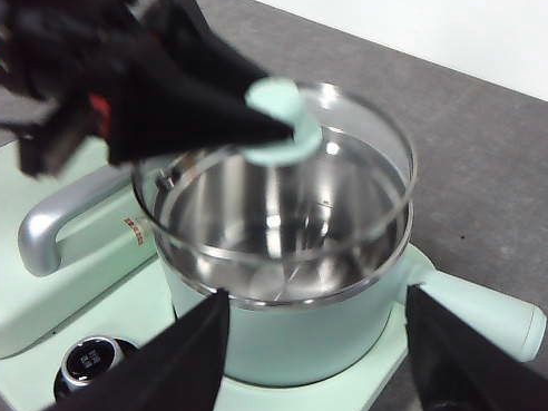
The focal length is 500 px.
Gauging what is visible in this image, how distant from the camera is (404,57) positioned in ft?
2.415

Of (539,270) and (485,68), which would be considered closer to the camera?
(539,270)

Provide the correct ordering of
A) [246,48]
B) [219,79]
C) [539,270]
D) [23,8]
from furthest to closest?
[246,48], [539,270], [219,79], [23,8]

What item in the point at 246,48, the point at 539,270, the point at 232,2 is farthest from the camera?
the point at 232,2

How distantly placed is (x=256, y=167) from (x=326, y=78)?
392 mm

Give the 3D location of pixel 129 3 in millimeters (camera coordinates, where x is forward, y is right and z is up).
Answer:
(267, -75, 106)

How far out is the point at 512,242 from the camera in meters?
0.465

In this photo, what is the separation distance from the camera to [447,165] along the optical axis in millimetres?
550

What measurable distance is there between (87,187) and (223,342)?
9.86 inches

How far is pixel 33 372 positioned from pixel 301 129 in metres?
0.220

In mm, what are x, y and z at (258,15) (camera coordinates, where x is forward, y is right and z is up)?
(848, -26, 324)

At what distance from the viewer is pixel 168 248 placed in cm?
28.3

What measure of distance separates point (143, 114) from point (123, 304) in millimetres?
167

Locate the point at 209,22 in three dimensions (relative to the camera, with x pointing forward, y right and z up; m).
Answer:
(0.824, -0.105, 0.300)

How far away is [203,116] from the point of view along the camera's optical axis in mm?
241

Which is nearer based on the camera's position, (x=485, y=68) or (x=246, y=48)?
(x=485, y=68)

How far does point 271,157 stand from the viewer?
27.5 centimetres

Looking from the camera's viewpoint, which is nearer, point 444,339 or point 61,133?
point 444,339

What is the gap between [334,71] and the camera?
70.5 cm

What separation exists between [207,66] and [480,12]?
0.510 metres

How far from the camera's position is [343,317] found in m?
0.273

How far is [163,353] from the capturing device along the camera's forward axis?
9.2 centimetres

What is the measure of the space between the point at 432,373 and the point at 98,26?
21.3 cm
